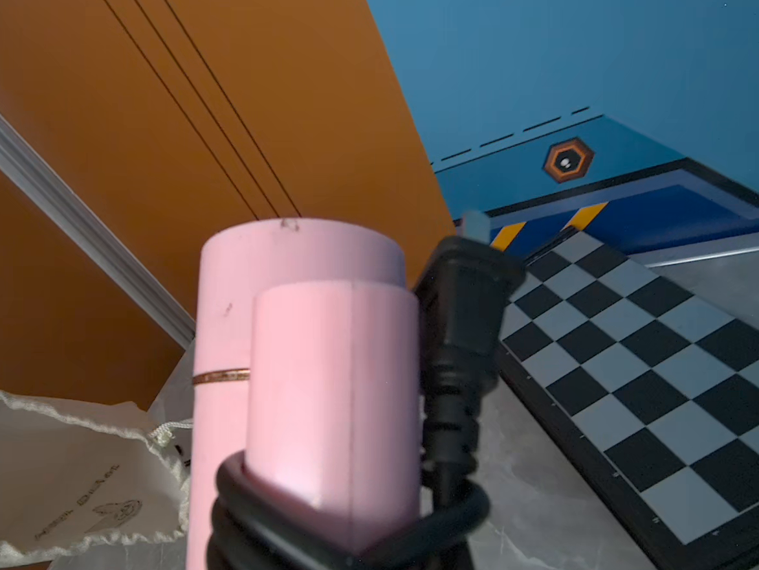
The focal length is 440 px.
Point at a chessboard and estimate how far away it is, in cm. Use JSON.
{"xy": [727, 447], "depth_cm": 28.8}
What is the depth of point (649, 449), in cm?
31.1
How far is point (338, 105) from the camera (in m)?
0.488
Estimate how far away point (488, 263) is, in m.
0.084
